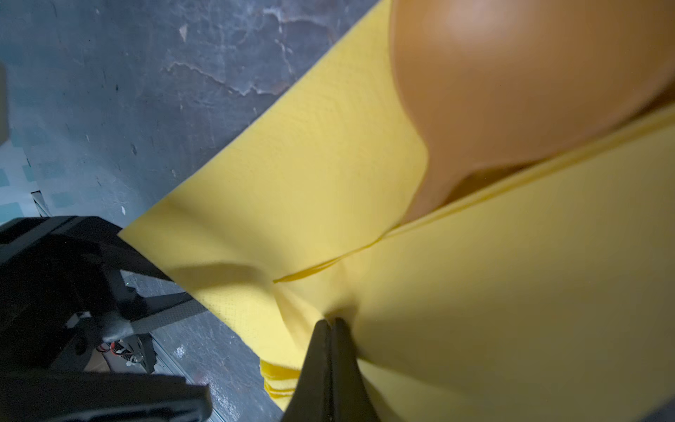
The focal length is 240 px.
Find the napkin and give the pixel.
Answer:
[512, 292]

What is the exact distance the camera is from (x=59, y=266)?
0.112 m

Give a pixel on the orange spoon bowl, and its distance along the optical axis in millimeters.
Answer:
(512, 83), 46 millimeters

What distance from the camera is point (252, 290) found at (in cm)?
11.7

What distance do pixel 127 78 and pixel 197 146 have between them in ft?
0.206

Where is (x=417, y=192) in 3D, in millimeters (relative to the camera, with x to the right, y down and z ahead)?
(23, -2, 62)

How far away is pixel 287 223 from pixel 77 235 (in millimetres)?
104

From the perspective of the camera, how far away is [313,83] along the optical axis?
0.226 ft

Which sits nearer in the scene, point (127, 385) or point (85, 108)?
point (127, 385)

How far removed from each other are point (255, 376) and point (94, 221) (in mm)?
126

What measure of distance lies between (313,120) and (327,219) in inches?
1.20

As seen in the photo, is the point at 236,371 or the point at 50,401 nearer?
the point at 50,401

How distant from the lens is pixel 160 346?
0.264 meters

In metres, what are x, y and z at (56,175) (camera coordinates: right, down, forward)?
(-0.335, -0.030, 0.286)

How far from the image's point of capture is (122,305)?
12.9 cm

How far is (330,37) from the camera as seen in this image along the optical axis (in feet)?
0.211

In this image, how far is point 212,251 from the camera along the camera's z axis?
0.118 metres

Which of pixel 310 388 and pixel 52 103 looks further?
pixel 52 103

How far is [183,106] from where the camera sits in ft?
0.357
